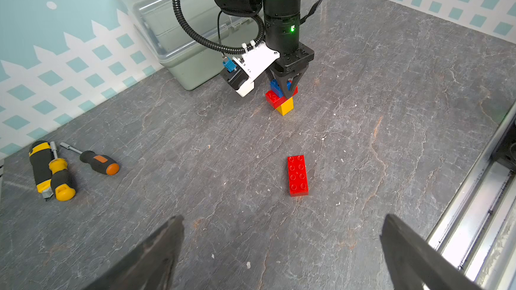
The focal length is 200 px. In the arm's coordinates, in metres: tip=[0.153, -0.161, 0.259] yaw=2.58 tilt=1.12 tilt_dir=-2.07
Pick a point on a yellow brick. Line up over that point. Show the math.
Yellow brick: at (285, 107)
Where the gripper would land: (304, 261)
Offset right in the image ≈ -0.018 m
Offset up in the image ≈ 0.258 m
Image right, in the arm's axes = (cos(yaw), sin(yaw)) = (cos(2.58), sin(2.58)) = (-0.846, 0.533)
Image up, in the arm's axes = (-sin(yaw), cos(yaw)) = (-0.533, -0.846)
Move = offset right × image right + offset up × image up = -0.018 × (-0.846, 0.533) + 0.258 × (-0.533, -0.846) = (-0.122, -0.228) m
Target = tip + move = (0.153, -0.161) + (-0.122, -0.228) = (0.031, -0.389) m
Length of the move = √((-0.122)² + (-0.228)²) = 0.259 m
Already lined up (within 0.02 m)? 0.259 ≥ 0.02, so no
